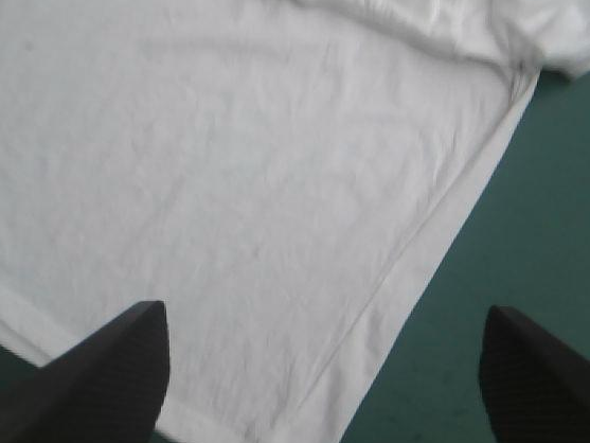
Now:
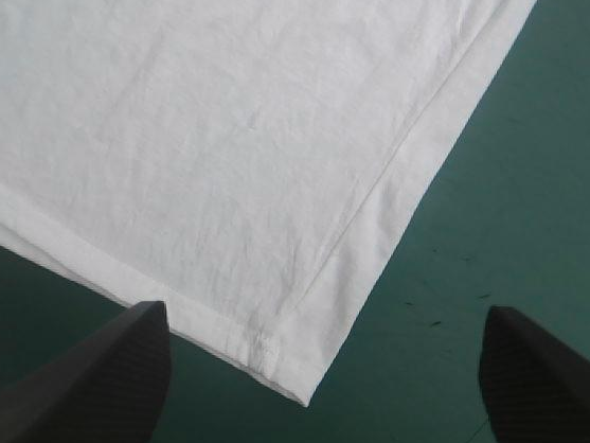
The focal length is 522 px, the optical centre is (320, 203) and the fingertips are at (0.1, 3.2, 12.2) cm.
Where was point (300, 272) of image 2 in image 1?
[294, 388]
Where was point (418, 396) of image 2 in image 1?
out of view
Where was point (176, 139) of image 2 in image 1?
[188, 266]
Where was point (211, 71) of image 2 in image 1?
[222, 209]
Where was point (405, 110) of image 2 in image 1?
[389, 247]
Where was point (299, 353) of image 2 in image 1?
out of view
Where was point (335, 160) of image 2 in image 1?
[328, 287]
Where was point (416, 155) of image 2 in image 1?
[399, 285]
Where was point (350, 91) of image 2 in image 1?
[342, 229]
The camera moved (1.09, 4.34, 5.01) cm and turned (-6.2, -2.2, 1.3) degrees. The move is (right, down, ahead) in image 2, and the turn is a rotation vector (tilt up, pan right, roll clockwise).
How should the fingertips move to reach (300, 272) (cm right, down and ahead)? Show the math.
Match in image 1: (294, 388)
Lens distortion: small
Without the rotation = (294, 388) rotated by (6.2, 2.2, -1.3) degrees = (318, 327)
Disparity in y = 327 − 272 = 55 px
Pixels from centre = 327 − 203 = 124 px
Depth = (focal length × move down − pixels from centre × move ahead) / disparity = (522 × 4.34 − 124 × 5.01) / 55 = (2265.48 − 621.24) / 55 = 1644.24 / 55 = 29.9 cm
Right of the camera = (x − centre x) × depth / focal length = (300 − 320) × 29.9 / 522 = -1.1 cm
Down from the camera = (y − centre y) × depth / focal length = (272 − 203) × 29.9 / 522 = 4.0 cm
From the fingertips = (right, down, depth) − fingertips = (-1.1, 4.0, 29.9) − (0.1, 3.2, 12.2) = (-1.2, 0.8, 17.7) cm
Between the fingers? no
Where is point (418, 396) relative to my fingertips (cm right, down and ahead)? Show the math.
Match in image 1: out of view, so can't triangulate
Depth by eye ≈ 30.5 cm
Right of the camera = (x − centre x) × depth / focal length = (418 − 320) × 30.5 / 522 = 5.7 cm
Down from the camera = (y − centre y) × depth / focal length = (396 − 203) × 30.5 / 522 = 11.3 cm
From the fingertips = (right, down, depth) − fingertips = (5.7, 11.3, 30.5) − (0.1, 3.2, 12.2) = (5.6, 8.1, 18.3) cm
Between the fingers? no
